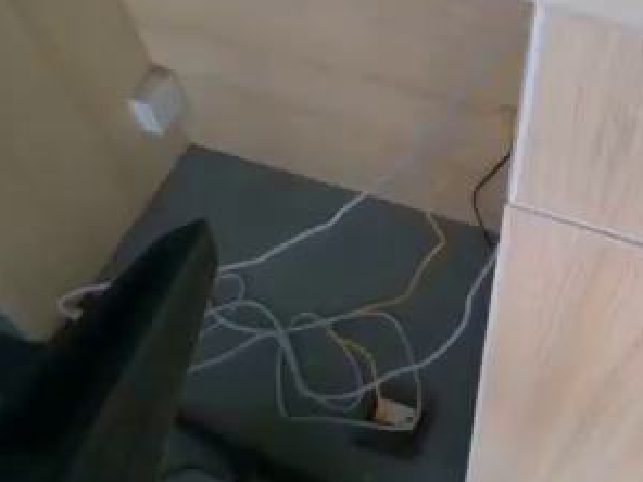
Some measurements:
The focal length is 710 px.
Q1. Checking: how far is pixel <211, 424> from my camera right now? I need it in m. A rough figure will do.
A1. about 1.3 m

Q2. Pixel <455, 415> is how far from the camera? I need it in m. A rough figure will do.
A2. about 1.2 m

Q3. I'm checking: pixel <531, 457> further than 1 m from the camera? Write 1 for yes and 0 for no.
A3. 0

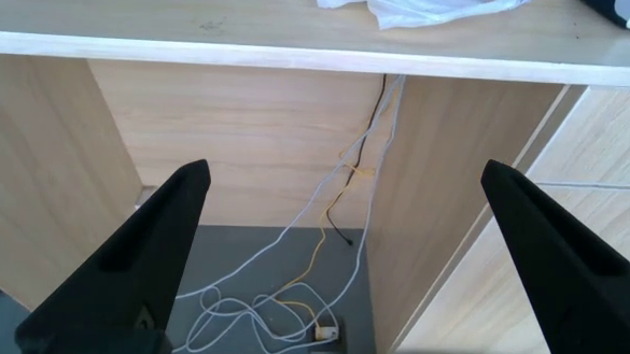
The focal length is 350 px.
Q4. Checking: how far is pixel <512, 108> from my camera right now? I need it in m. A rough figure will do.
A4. about 0.4 m

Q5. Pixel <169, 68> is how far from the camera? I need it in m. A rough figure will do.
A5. about 0.9 m

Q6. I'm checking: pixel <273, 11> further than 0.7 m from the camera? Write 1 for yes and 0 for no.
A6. 0

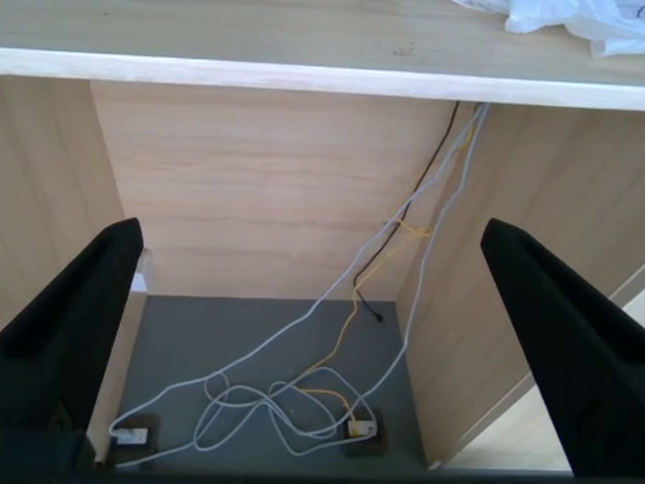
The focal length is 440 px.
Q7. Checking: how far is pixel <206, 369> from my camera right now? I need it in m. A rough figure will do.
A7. about 1.2 m

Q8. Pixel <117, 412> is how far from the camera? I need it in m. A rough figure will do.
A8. about 1.1 m

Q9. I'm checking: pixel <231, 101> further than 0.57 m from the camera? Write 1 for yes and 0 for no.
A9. 1

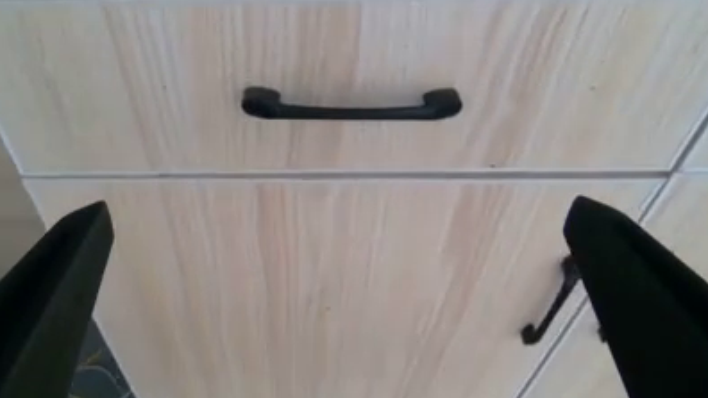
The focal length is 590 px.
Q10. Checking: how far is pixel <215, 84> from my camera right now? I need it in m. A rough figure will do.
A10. about 0.3 m

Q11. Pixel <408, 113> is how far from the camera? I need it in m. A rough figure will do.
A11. about 0.4 m

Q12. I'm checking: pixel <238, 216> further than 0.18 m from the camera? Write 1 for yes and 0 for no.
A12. 1

